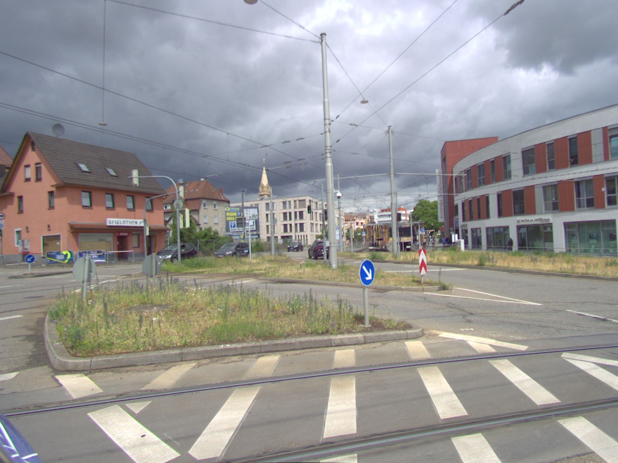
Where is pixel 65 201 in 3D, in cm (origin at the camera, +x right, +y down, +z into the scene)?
(-1955, -234, 3071)

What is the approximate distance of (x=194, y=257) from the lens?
25075 mm

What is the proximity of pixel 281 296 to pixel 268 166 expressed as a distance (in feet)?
32.6

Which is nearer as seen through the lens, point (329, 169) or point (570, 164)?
point (329, 169)

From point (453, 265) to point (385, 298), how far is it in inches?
493

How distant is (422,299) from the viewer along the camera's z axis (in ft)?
32.2

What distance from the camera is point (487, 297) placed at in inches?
397

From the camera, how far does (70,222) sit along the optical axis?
3088cm

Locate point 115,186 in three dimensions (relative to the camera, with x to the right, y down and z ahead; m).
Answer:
(-17.55, -3.98, 34.70)

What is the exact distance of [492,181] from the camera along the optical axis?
150 feet

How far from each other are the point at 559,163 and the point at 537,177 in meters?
2.59

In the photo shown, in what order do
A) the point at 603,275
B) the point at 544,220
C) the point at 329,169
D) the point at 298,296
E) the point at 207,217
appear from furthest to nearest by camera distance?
1. the point at 207,217
2. the point at 544,220
3. the point at 329,169
4. the point at 603,275
5. the point at 298,296

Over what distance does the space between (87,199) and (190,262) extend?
1843 cm

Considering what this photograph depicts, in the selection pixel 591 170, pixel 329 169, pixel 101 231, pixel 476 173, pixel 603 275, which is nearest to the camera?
pixel 603 275

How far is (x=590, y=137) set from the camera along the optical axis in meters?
34.6

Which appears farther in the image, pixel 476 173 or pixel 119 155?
pixel 476 173

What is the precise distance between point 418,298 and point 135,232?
31991 millimetres

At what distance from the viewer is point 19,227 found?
33.7 meters

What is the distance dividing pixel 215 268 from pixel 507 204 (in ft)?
113

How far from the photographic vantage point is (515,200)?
42.0 m

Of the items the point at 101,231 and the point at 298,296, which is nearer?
the point at 298,296

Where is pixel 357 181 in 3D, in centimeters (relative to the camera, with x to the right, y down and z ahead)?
(398, -405, 3202)

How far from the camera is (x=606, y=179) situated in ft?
110
